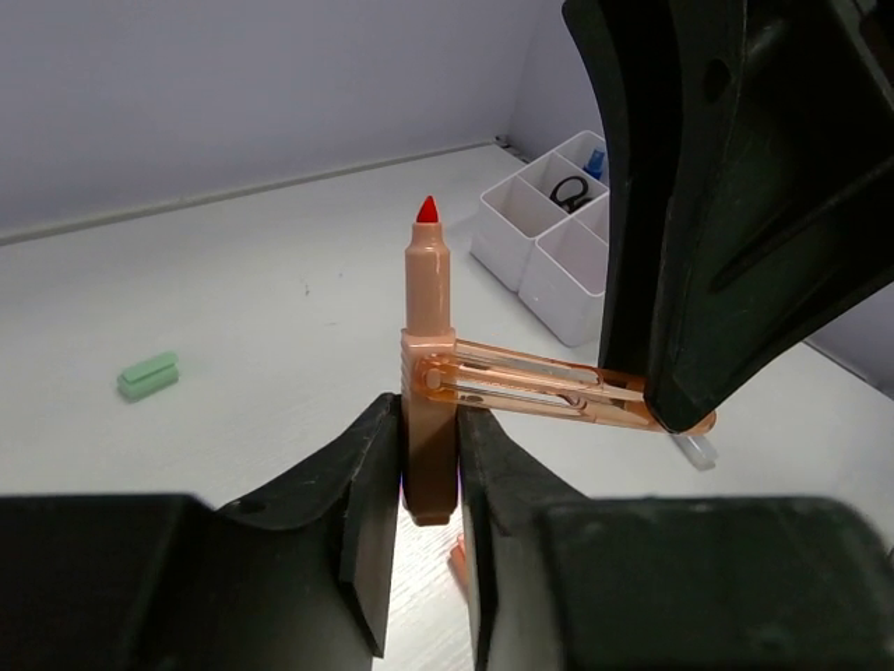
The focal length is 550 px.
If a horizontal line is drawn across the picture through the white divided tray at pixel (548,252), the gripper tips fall below it.
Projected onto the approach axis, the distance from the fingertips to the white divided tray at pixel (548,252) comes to 0.35 m.
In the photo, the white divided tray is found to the right of the gripper.
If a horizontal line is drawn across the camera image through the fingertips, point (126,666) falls below it.
